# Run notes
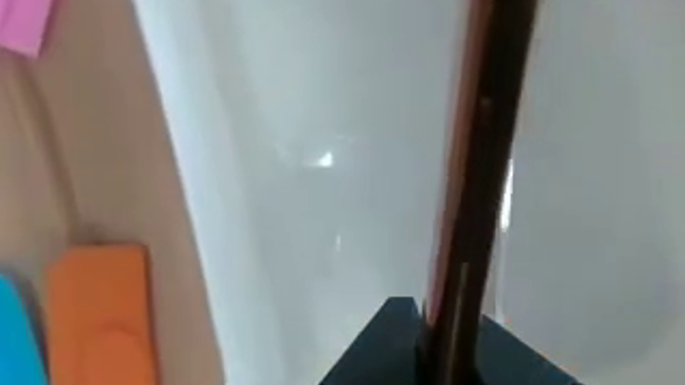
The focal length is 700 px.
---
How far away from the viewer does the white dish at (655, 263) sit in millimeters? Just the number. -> 208
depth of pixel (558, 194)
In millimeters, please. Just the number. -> 210
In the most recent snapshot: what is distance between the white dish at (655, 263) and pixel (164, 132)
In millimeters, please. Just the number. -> 154
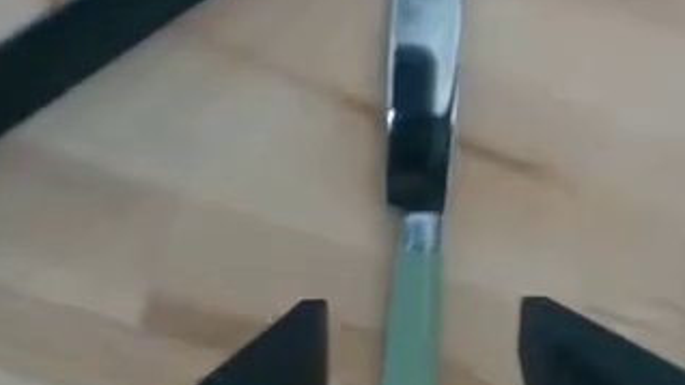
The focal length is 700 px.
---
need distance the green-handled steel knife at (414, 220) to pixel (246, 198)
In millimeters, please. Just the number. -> 49
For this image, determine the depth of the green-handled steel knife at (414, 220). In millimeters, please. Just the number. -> 202
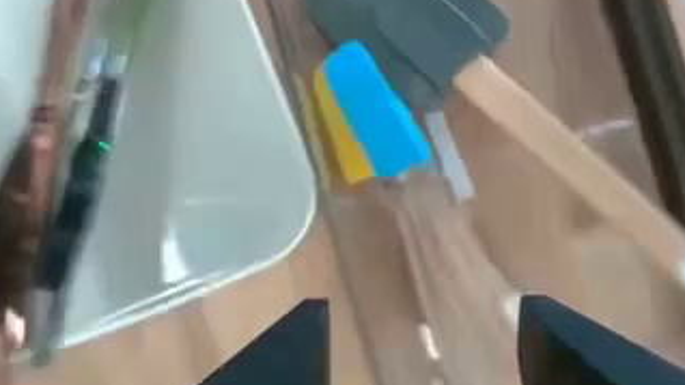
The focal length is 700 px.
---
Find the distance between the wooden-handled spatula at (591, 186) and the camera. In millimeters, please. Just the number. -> 257
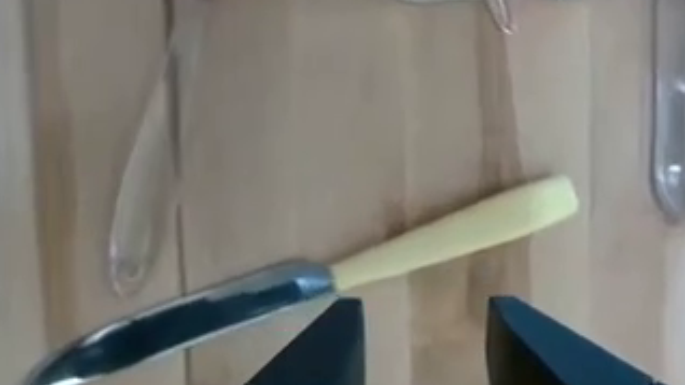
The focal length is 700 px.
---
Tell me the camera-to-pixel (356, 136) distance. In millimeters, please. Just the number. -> 265
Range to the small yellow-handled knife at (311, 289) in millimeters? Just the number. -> 258
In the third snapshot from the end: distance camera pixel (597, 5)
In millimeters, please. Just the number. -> 194
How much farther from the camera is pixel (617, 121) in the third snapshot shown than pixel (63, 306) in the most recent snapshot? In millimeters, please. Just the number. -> 94
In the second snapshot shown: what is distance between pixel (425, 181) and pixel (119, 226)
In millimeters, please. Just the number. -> 89
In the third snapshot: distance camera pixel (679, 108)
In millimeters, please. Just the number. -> 313
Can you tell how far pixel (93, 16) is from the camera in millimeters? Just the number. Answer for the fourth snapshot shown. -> 232
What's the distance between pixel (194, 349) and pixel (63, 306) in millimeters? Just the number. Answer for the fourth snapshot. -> 46
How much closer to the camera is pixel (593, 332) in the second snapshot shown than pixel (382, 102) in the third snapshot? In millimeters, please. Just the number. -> 212
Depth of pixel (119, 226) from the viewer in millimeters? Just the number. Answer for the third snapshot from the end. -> 207
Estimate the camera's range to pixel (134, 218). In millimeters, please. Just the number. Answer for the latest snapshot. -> 240
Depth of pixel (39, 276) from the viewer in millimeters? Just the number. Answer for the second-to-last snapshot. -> 254
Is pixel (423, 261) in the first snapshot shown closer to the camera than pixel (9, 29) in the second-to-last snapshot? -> yes
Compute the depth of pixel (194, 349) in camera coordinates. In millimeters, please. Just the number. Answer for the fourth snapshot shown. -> 248
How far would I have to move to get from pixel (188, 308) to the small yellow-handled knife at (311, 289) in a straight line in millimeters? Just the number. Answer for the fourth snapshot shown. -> 44
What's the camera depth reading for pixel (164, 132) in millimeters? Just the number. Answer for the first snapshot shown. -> 218
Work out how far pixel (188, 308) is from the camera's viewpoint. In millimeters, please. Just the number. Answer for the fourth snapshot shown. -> 246
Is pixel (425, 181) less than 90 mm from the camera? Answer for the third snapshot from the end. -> no
